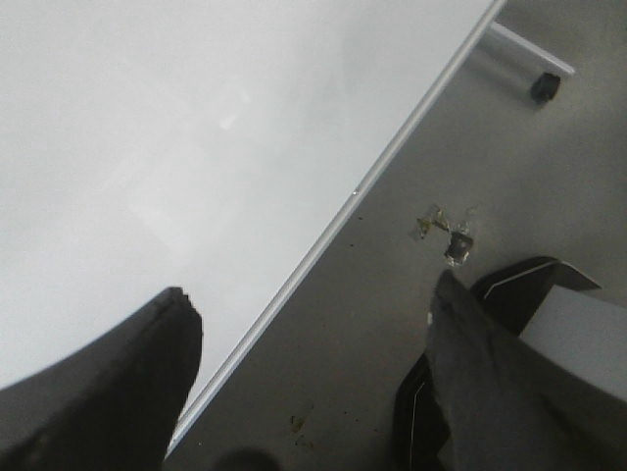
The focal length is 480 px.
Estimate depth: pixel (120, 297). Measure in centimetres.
approximately 33.6 centimetres
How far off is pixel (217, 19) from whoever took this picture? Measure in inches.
approximately 11.7 inches
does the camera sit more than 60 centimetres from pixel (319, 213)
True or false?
false
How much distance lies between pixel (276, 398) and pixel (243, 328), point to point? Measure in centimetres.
approximately 69.0 centimetres
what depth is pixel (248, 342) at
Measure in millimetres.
approximately 441 millimetres
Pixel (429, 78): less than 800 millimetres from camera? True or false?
true
